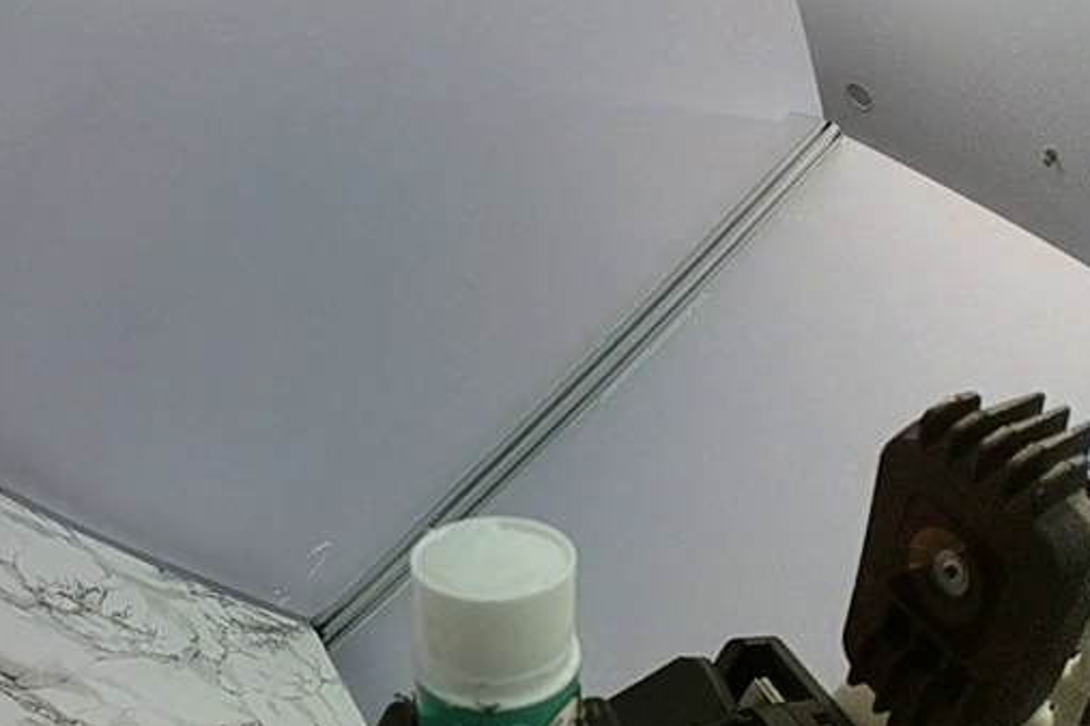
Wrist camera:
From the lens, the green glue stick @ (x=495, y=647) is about 3 in away.
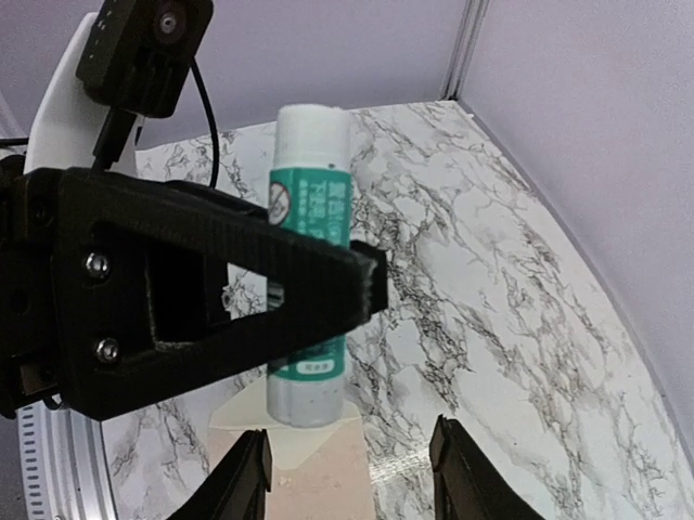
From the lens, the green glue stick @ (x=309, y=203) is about 3 in away.
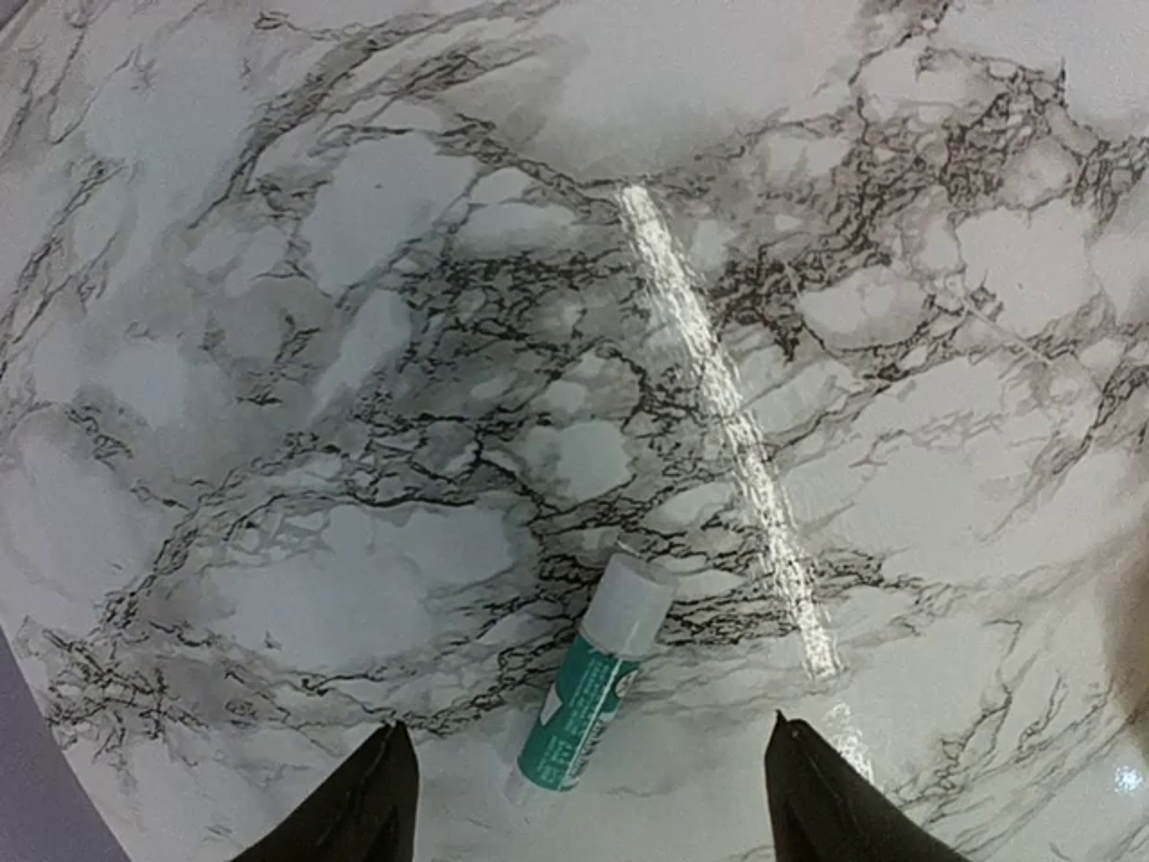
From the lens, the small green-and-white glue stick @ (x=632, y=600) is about 6 in away.
